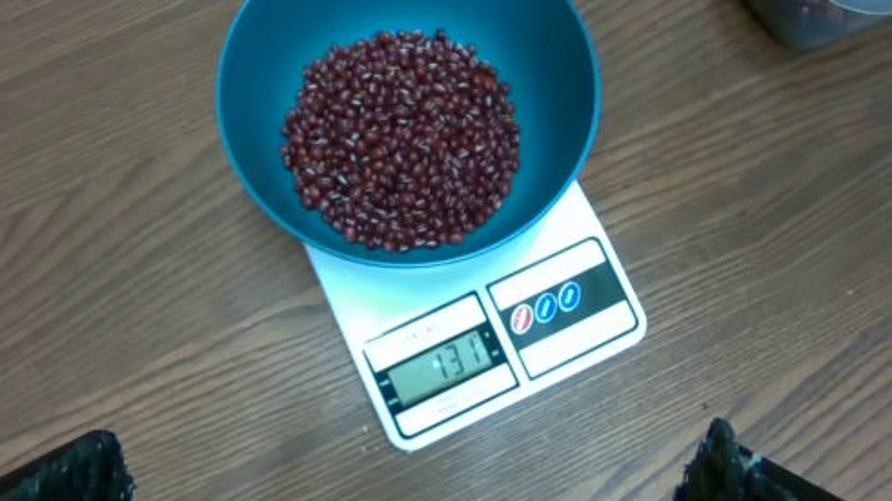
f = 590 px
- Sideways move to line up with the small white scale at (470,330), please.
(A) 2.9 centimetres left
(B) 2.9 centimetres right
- B
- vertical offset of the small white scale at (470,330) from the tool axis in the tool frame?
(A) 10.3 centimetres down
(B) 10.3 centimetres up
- A
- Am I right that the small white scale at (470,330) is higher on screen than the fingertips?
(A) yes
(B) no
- A
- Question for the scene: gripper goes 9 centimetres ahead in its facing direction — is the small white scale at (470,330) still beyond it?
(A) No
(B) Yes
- B
